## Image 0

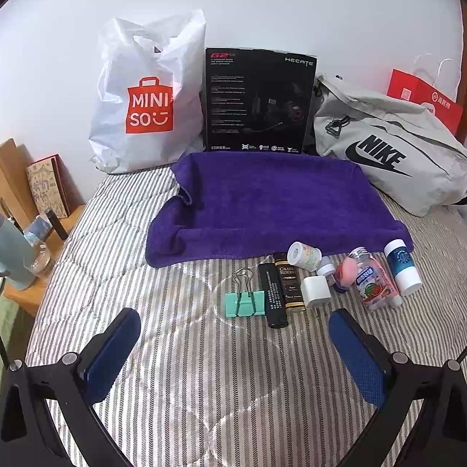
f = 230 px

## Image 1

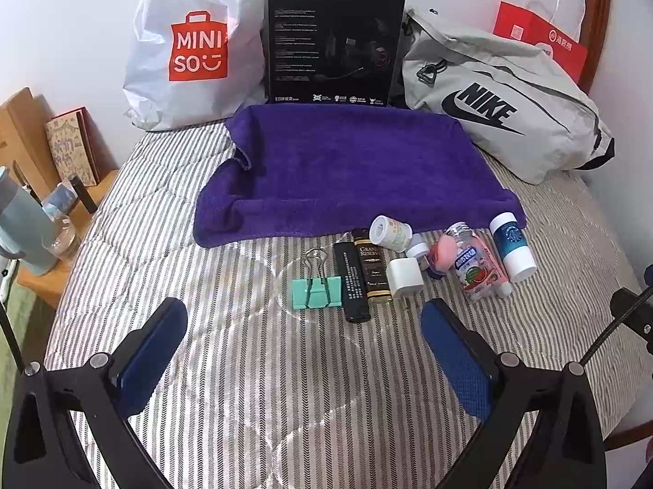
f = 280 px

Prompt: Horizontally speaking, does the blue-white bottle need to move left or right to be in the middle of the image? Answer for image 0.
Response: left

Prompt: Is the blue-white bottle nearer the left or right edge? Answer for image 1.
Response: right

